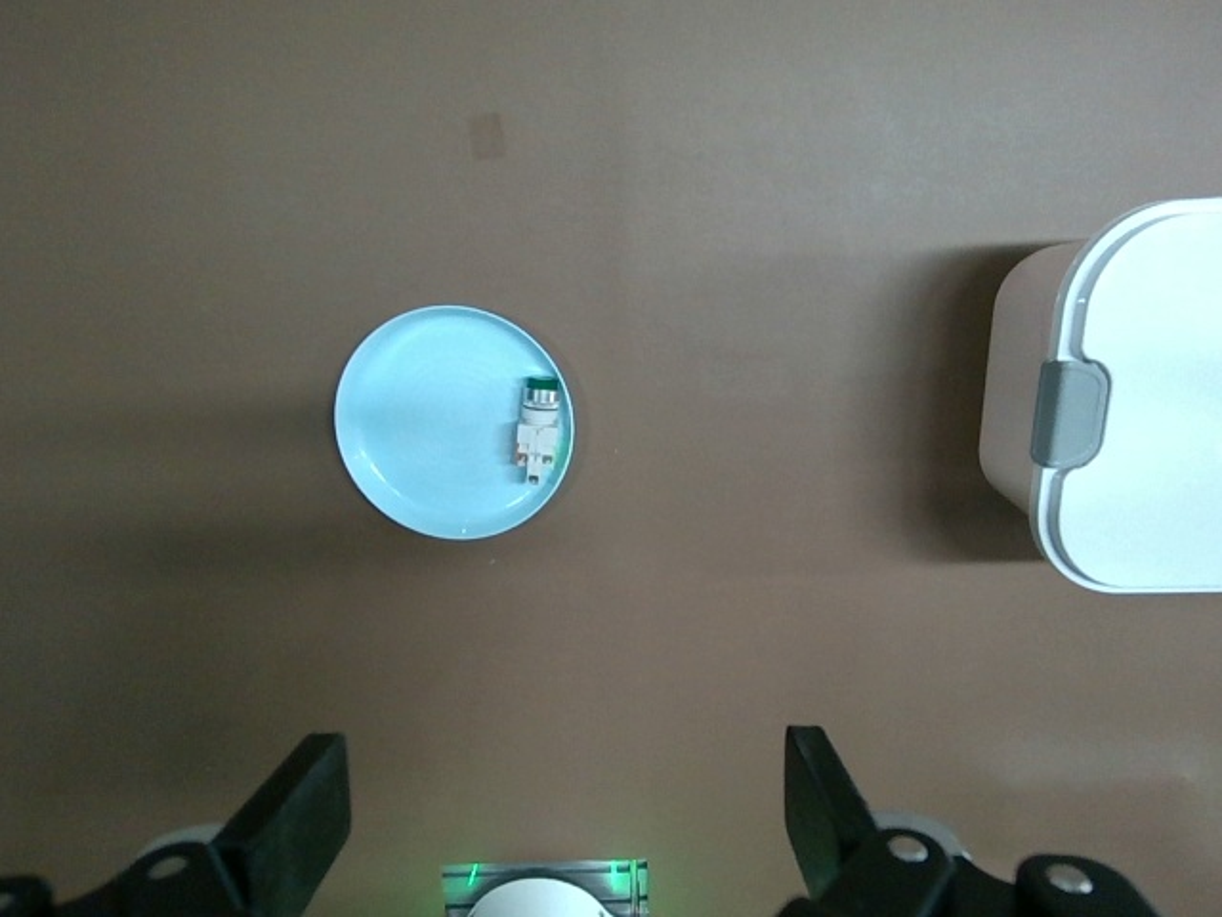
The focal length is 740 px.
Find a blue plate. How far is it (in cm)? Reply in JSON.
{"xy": [411, 430], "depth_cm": 58.7}
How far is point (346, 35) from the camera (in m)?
0.515
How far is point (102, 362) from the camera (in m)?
0.573
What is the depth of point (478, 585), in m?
0.627
